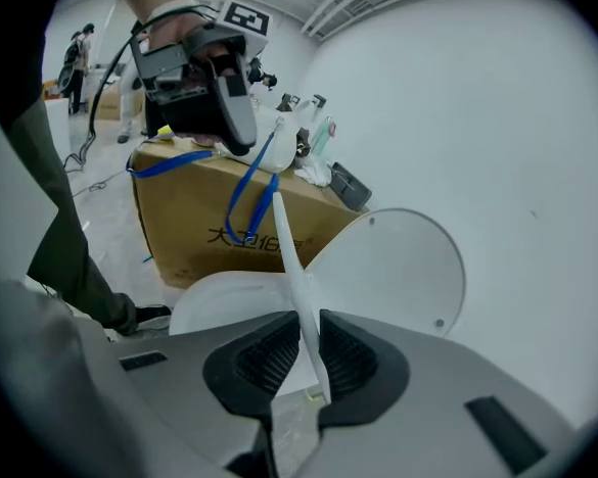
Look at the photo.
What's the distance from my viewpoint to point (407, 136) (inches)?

approx. 20in

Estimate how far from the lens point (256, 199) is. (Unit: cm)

approx. 43cm

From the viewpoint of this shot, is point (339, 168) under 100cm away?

yes

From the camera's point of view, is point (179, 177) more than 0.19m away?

yes

